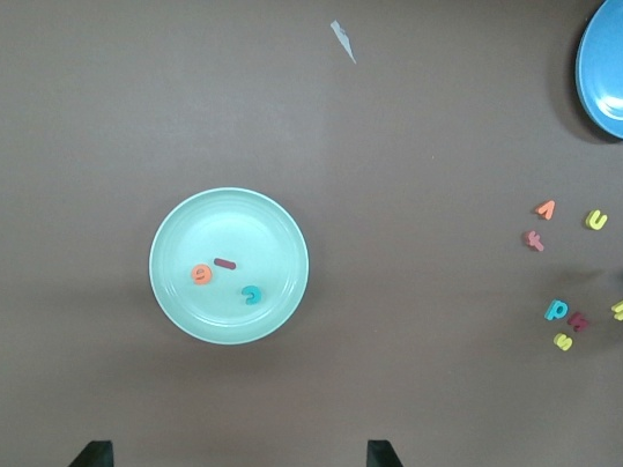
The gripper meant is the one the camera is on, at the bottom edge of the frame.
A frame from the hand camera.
The forward offset of the round pale mint-green plate seen at 238,225 from the gripper's fingertips along the gripper's axis is 41.4 cm.
Getting the TCP in line with the round pale mint-green plate seen at 238,225 takes 3.0 cm left and 9.8 cm up.
